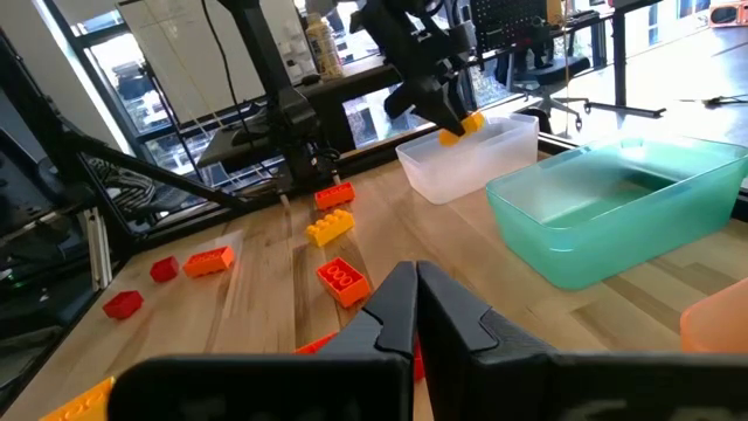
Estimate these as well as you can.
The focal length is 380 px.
<question>Which of left or right would make the claim 'the yellow block at (x=339, y=222) isn't on the gripper's ___' a lie, judging by the camera view? Return JSON.</question>
<answer>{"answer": "left"}</answer>
<question>Which way should the camera pan to push the teal bin at (x=609, y=233) out of the frame as quickly as possible: right or left? Return JSON.</question>
<answer>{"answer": "left"}</answer>
